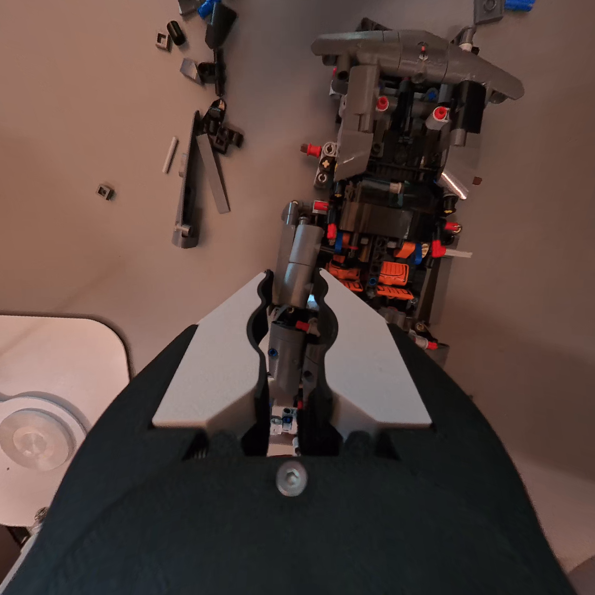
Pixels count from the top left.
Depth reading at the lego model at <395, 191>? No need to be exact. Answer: The depth is 15 centimetres.
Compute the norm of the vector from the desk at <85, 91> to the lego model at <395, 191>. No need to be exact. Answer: About 21 centimetres.
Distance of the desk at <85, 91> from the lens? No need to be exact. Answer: 17 centimetres.
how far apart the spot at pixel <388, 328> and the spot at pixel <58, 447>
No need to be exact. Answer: My estimate is 30 centimetres.
